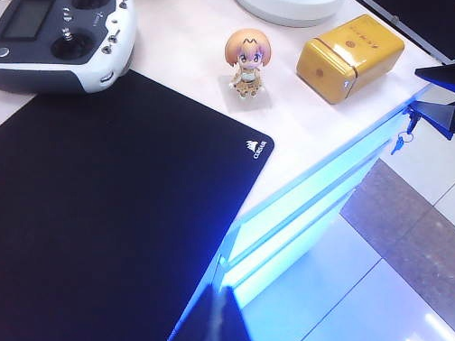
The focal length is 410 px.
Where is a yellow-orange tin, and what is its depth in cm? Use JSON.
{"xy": [350, 57], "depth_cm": 54.4}
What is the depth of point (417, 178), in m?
1.473
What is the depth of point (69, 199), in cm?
40.7
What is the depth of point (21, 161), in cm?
42.2
